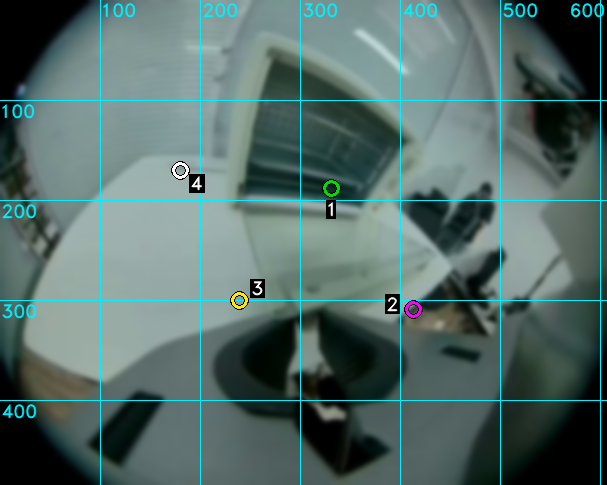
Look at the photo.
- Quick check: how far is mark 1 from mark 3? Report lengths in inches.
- 13.0 in
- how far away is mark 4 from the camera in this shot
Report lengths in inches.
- 11.8 in
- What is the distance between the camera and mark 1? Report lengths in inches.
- 14.2 in
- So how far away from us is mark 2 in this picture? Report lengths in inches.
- 42.8 in
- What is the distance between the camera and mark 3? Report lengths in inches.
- 6.2 in
